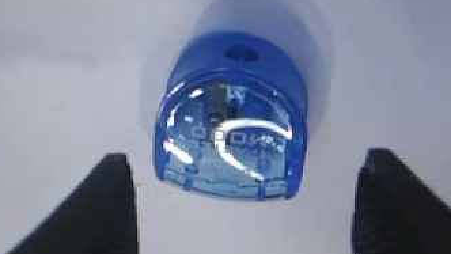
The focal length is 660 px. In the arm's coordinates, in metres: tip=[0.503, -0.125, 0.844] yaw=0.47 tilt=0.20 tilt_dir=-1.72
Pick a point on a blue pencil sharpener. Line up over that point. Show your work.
Blue pencil sharpener: pixel (231, 132)
Spot straight below the gripper: (254, 66)
Gap right in the picture: about -0.005 m
Gap up in the picture: about -0.016 m
Picture right, in the arm's axes = (cos(yaw), sin(yaw)) = (cos(0.47), sin(0.47)) = (0.892, 0.453)
Picture up, in the arm's axes = (-sin(yaw), cos(yaw)) = (-0.453, 0.892)
Move = gap right * picture right + gap up * picture up = -0.005 * (0.892, 0.453) + (-0.016) * (-0.453, 0.892) = (0.003, -0.017) m
Goal = tip + move = (0.503, -0.125) + (0.003, -0.017) = (0.506, -0.142) m
Length of the move = sqrt(0.003^2 + (-0.017)^2) = 0.017 m
Lined up before moving (within 0.02 m)? 0.017 < 0.02, so yes
